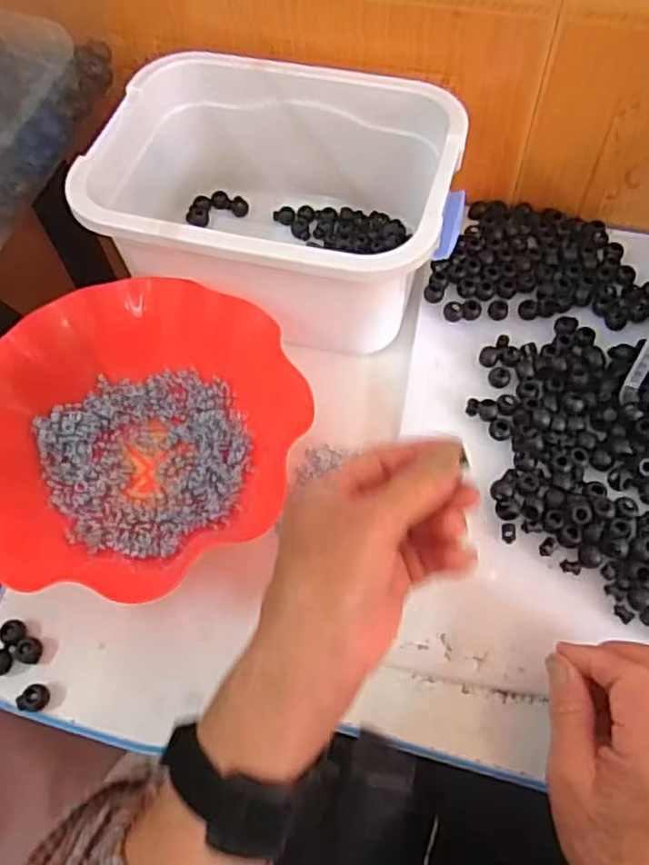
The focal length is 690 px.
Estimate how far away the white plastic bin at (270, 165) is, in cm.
51.8
